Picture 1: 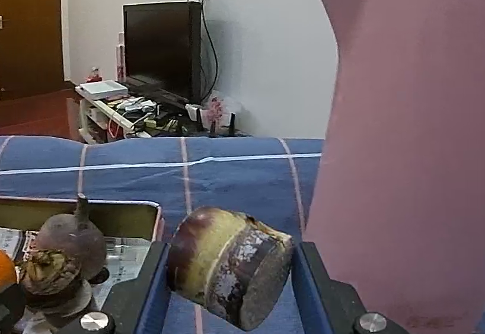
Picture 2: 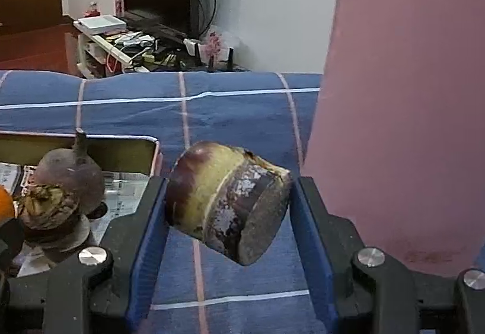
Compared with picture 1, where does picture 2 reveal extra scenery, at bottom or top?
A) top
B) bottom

B)

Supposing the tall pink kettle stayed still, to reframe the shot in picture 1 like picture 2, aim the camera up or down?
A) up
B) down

B)

